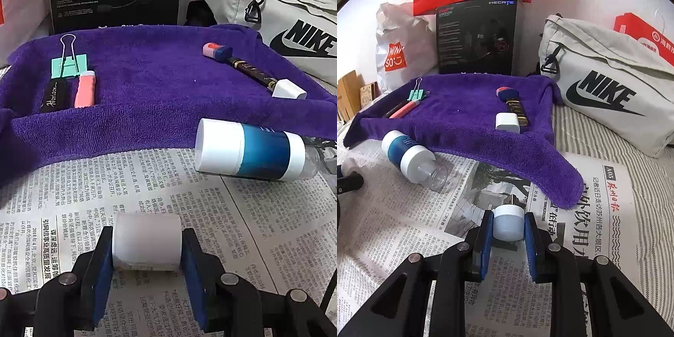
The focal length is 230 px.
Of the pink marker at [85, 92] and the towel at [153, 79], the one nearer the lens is the pink marker.
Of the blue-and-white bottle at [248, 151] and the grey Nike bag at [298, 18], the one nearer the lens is the blue-and-white bottle.
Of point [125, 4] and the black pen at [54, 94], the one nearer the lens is the black pen at [54, 94].
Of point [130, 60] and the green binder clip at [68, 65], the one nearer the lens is the green binder clip at [68, 65].
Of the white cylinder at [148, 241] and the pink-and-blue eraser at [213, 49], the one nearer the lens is the white cylinder.
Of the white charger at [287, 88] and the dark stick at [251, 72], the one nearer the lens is the white charger.
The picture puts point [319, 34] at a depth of 27.5 centimeters.
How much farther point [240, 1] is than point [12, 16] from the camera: 7.6 centimeters.
